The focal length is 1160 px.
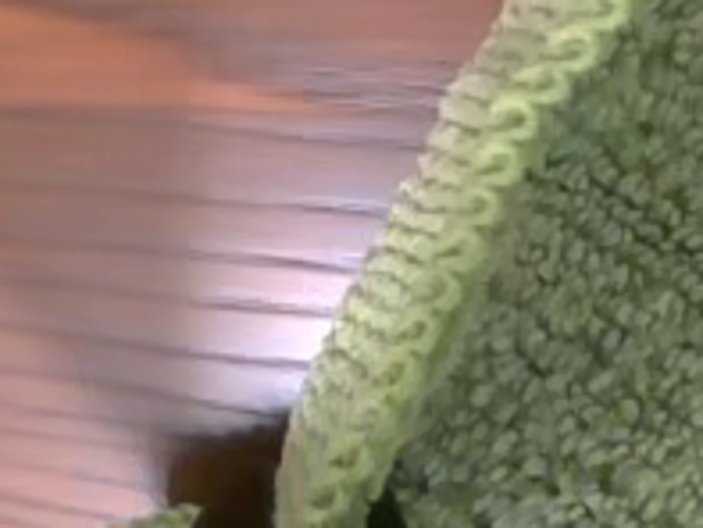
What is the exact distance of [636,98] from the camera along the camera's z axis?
0.10 meters

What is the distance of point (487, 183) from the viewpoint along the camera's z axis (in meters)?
0.10

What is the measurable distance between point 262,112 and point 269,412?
31mm

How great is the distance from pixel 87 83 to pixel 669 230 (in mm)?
62

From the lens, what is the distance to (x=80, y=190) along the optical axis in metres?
0.13

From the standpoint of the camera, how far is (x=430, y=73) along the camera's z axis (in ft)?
0.35

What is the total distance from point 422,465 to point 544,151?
3.2 cm

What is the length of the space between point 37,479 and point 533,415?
0.06m

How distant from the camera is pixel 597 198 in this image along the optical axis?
3.85 inches

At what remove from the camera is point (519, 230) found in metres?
0.10

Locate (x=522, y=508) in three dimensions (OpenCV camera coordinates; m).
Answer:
(0.015, 0.021, 0.107)

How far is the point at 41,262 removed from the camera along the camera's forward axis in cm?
13.0

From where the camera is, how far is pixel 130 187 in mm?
123

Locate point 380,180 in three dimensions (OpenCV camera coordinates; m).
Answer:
(0.003, -0.008, 0.112)

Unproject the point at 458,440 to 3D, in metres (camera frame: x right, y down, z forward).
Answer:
(0.009, 0.016, 0.108)

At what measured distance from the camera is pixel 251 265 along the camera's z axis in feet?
0.39
